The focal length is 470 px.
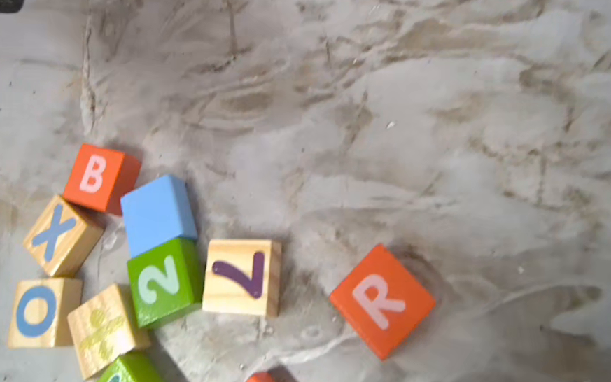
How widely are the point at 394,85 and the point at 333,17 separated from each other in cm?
4.8

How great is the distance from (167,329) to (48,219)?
3.31 inches

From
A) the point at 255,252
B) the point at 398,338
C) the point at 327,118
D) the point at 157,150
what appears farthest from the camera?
the point at 157,150

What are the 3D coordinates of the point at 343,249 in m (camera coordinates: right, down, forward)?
(0.016, 0.023, 0.207)

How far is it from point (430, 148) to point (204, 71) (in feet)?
0.412

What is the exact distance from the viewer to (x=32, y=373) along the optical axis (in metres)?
0.235

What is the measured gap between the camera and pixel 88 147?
241mm

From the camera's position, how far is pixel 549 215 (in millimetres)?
189

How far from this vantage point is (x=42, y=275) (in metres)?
0.248

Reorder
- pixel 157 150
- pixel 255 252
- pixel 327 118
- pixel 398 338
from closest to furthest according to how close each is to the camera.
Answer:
pixel 398 338
pixel 255 252
pixel 327 118
pixel 157 150

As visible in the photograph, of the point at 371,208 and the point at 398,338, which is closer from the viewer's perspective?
the point at 398,338

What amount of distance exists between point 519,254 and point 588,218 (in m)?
0.028

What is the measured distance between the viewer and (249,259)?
0.202 meters

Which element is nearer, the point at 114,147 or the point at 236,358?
the point at 236,358

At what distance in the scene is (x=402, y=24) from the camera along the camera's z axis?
226 millimetres

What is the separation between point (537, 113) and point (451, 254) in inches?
2.58

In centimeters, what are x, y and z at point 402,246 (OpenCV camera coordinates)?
(4.0, 2.1, 20.1)

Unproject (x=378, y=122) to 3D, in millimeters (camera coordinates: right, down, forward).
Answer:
(33, -30, 217)

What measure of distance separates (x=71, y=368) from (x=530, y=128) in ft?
0.770

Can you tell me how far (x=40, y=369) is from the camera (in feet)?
0.769

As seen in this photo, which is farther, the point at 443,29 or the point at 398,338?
the point at 443,29

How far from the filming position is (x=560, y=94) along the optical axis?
199mm

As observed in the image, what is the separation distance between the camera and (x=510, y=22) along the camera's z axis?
212 millimetres
